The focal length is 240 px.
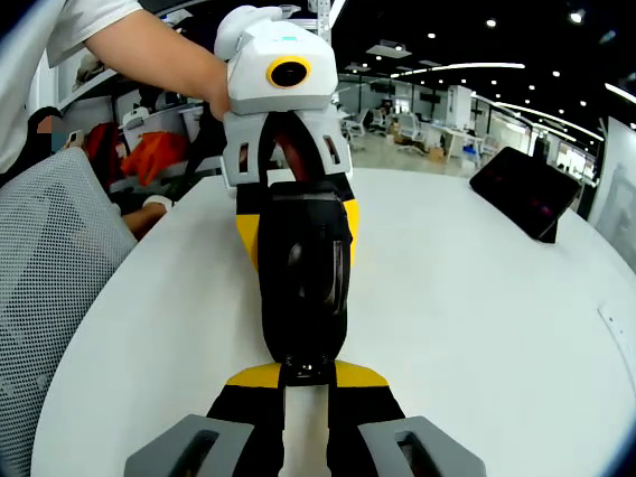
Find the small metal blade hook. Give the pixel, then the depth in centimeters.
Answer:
[307,370], 10.8 centimeters

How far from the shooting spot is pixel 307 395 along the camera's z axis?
0.345ft

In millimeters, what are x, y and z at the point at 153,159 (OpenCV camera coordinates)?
(-686, -340, 785)

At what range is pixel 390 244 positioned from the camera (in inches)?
9.04

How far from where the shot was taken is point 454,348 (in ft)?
0.414

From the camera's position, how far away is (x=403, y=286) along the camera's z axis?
179 millimetres

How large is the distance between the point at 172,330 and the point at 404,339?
158 mm

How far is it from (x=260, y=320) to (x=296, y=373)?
5.3cm

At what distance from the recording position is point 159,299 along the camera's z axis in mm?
158

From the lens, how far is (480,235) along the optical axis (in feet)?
0.824

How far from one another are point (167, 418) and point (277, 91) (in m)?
0.211

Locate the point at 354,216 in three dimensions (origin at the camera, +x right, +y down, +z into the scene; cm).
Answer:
(2.6, -1.6, 16.9)

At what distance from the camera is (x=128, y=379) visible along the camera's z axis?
94 mm

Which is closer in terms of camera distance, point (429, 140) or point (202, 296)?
point (202, 296)

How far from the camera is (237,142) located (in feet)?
0.532

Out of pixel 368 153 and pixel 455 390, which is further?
pixel 368 153

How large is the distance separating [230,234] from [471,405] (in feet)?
0.867

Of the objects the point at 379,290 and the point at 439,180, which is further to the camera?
the point at 439,180
